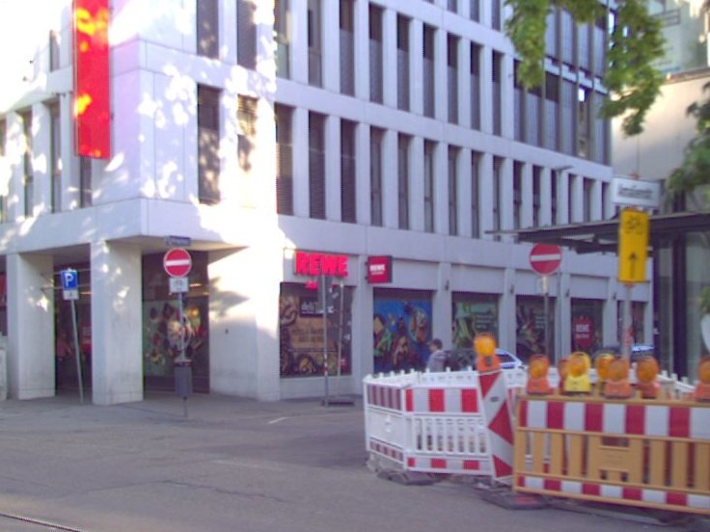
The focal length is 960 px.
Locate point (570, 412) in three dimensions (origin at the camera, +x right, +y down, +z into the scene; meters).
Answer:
(1.96, 1.29, 8.69)

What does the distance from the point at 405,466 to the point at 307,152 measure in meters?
14.3

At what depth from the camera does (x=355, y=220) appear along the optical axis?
27.4 metres

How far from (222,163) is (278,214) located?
224 cm

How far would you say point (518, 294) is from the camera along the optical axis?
33.4m

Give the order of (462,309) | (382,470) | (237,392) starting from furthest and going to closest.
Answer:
(462,309)
(237,392)
(382,470)

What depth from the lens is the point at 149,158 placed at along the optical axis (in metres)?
21.9

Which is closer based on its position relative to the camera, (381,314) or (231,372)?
(231,372)

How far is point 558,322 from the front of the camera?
117 feet

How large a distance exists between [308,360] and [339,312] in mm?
2677

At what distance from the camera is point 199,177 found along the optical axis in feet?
76.6

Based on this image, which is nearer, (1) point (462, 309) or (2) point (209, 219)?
(2) point (209, 219)

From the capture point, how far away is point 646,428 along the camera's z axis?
8159mm

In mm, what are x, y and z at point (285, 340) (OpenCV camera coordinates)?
(-1857, 1914, 25245)

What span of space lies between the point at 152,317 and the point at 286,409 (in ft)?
20.5

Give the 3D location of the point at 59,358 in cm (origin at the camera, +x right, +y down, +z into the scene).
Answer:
(-912, 278, 2946)

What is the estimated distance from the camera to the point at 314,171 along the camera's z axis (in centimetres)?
2634

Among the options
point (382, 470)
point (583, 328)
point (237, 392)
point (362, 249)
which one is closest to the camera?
point (382, 470)

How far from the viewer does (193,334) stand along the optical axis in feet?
85.1

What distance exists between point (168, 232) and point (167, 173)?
1.32m

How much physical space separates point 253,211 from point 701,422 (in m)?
17.8

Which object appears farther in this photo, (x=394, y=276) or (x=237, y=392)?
(x=394, y=276)

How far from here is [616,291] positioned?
3877 cm
